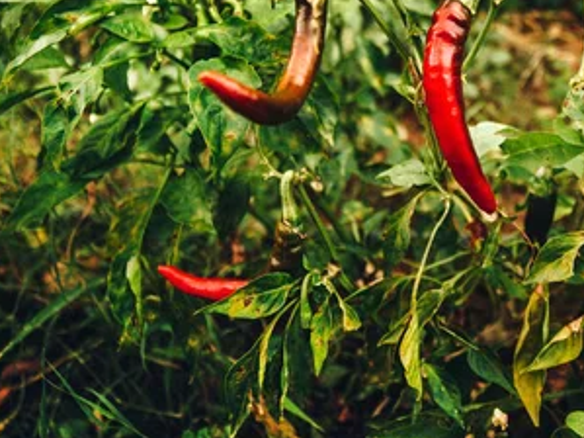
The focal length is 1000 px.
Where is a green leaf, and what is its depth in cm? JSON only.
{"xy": [530, 354], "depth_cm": 46.6}
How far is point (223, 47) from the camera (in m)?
0.464
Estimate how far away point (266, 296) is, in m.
0.468
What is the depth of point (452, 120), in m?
0.442
